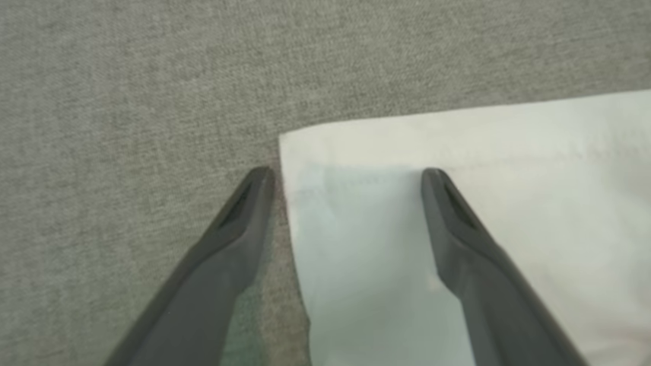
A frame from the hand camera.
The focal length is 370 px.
Give me the depth of the point at (293, 295).
0.093 m
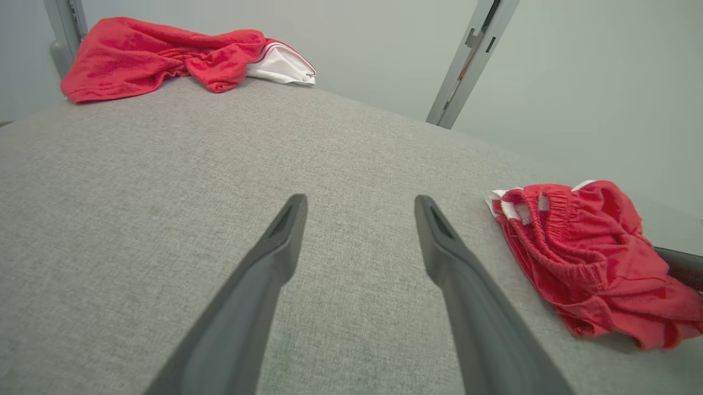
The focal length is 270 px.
Give me the depth of the point at (388, 58).
0.661 m
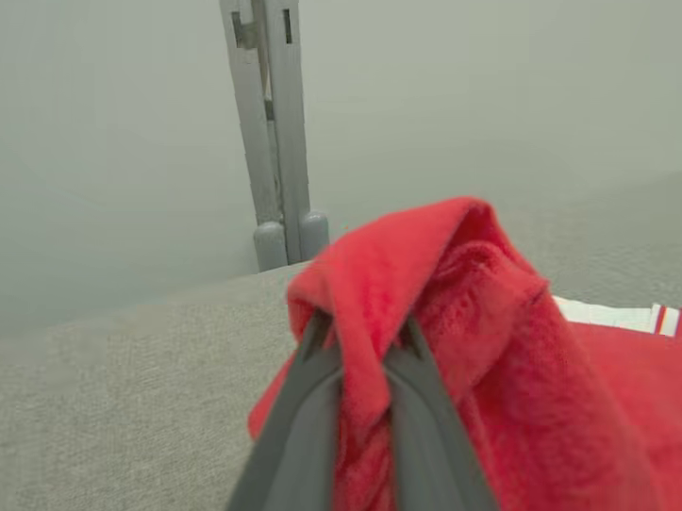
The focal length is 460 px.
Give me the depth of the point at (156, 118).
0.507 m
